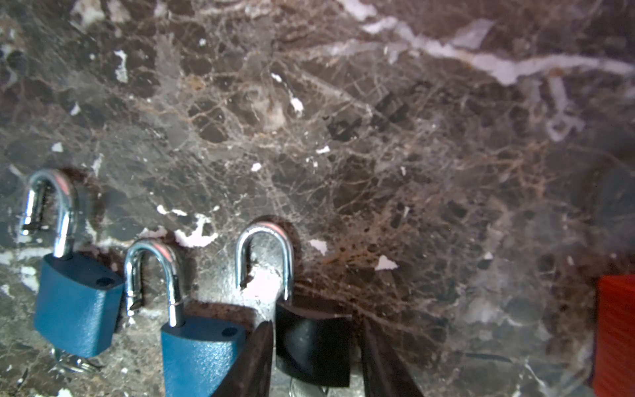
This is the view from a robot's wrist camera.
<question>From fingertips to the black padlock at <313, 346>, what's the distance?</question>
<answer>1.0 centimeters</answer>
